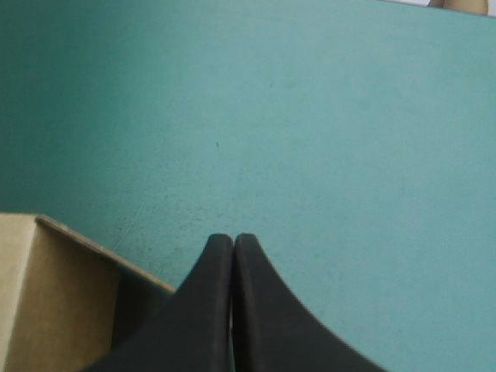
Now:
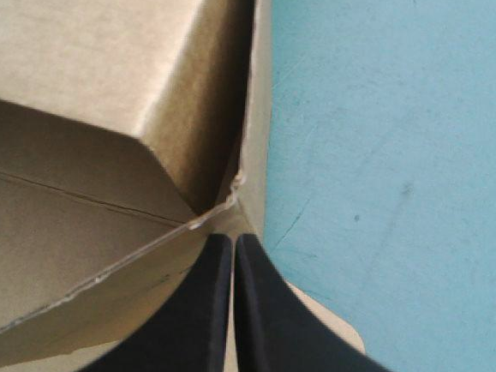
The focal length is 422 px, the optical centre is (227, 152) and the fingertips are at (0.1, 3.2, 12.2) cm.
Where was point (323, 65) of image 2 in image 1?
[156, 213]
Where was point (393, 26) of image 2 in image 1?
[205, 167]
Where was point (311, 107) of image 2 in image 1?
[153, 253]
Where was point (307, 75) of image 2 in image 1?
[146, 225]
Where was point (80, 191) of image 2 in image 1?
out of view
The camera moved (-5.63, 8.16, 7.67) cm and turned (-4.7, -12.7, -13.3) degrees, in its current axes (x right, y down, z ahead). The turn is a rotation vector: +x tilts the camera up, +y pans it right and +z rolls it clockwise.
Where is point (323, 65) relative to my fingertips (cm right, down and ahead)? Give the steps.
Match in image 1: (156, 213)
Lens distortion: small
Corrected for the turn = (156, 213) rotated by (4.7, 12.7, 13.3) degrees = (242, 171)
Parallax in y = 171 - 65 = 106 px
Pixels from centre = 171 - 152 = 19 px
Depth = (focal length × move down - pixels from centre × move ahead) / parallax = (422 × 8.16 - 19 × 7.67) / 106 = (3443.52 - 145.73) / 106 = 3297.79 / 106 = 31.1 cm
Right of the camera = (x - centre x) × depth / focal length = (323 - 227) × 31.1 / 422 = 7.1 cm
Down from the camera = (y - centre y) × depth / focal length = (65 - 152) × 31.1 / 422 = -6.4 cm
From the fingertips = (right, down, depth) - fingertips = (7.1, -6.4, 31.1) - (0.1, 3.2, 12.2) = (7.0, -9.6, 18.9) cm
Between the fingers? no
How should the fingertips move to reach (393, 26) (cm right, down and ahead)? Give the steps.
Match in image 1: (205, 167)
Lens distortion: small
Corrected for the turn = (205, 167) rotated by (4.7, 12.7, 13.3) degrees = (300, 138)
Parallax in y = 138 - 26 = 112 px
Pixels from centre = 138 - 152 = -14 px
Depth = (focal length × move down - pixels from centre × move ahead) / parallax = (422 × 8.16 - (-14) × 7.67) / 112 = (3443.52 - (-107.38)) / 112 = 3550.9 / 112 = 31.7 cm
Right of the camera ≈ 12.3 cm
Down from the camera ≈ -9.4 cm
From the fingertips = (right, down, depth) - fingertips = (12.3, -9.4, 31.7) - (0.1, 3.2, 12.2) = (12.2, -12.6, 19.5) cm
Between the fingers? no
